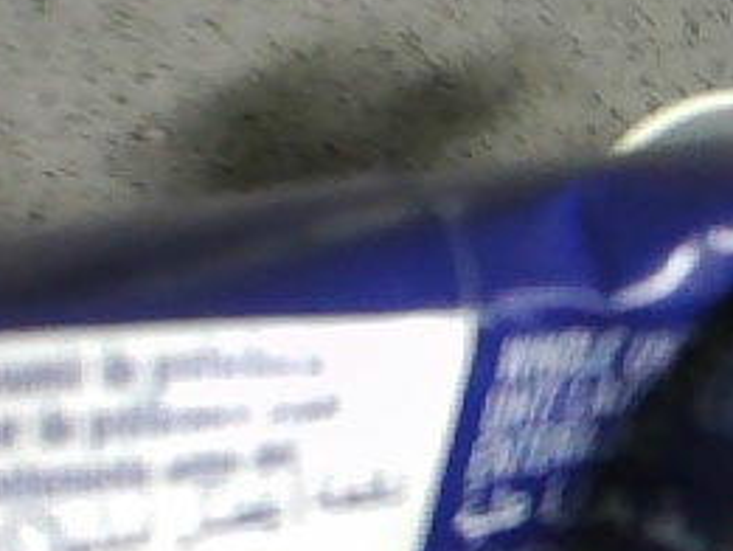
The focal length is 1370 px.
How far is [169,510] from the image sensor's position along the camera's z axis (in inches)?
2.37

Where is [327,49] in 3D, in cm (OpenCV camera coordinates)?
(-1.0, -5.7, 34.9)

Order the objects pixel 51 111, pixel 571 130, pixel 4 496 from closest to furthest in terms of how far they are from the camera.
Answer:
1. pixel 4 496
2. pixel 51 111
3. pixel 571 130

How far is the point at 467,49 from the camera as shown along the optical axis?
1.189 ft

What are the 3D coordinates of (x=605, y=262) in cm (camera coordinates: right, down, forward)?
(1.2, -0.1, 6.8)

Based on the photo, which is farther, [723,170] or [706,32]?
[706,32]

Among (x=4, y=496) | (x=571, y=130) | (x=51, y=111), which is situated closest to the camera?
(x=4, y=496)

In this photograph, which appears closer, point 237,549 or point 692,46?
point 237,549

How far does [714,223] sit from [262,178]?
0.270 meters

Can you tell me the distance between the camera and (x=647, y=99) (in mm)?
375

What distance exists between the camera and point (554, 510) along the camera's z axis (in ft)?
0.240

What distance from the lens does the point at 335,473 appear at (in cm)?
6.4

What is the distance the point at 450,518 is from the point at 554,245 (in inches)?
0.58

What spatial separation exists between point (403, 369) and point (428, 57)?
0.988 feet

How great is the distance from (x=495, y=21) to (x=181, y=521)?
12.54 inches

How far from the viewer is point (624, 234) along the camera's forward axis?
6.9 centimetres

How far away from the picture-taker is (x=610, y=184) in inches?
2.78

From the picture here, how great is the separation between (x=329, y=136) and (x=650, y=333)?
0.277 meters

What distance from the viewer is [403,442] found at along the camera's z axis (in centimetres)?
6.5

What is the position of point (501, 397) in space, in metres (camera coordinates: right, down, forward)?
(0.007, 0.006, 0.068)

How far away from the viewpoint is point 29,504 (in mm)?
57
